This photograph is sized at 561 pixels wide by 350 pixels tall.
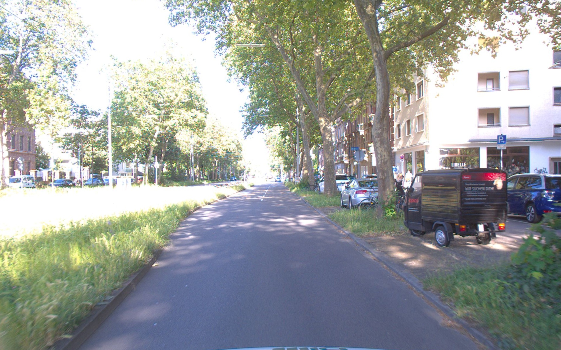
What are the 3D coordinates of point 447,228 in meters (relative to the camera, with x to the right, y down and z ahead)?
(3.36, 1.11, 9.74)

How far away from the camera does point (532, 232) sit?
16.1ft

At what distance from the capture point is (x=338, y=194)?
90.2 ft

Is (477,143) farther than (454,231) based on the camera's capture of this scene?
Yes

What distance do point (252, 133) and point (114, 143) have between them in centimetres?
2034

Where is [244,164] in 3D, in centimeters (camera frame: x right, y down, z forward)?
(-602, -103, 7004)

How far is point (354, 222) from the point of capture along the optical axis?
1306 centimetres

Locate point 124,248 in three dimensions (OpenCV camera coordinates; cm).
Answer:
(-238, 109, 699)

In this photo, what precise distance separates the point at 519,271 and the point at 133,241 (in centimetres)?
584

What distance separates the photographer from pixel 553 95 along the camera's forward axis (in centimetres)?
3872

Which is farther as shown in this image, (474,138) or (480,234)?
(474,138)

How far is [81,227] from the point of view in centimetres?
1021

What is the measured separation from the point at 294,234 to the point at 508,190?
5.27 meters

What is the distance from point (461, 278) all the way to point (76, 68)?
5176 cm

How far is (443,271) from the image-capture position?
667cm

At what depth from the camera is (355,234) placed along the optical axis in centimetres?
1182

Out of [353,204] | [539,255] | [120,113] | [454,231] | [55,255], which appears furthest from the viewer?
[120,113]

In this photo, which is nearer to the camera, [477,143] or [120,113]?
[477,143]

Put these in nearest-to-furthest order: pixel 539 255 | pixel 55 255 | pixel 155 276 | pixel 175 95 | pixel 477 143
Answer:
pixel 539 255 < pixel 155 276 < pixel 55 255 < pixel 477 143 < pixel 175 95

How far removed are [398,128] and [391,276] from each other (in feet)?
153

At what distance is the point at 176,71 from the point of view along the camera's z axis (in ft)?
216

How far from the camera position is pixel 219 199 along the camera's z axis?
31.4 m

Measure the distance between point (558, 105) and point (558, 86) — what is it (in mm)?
1540
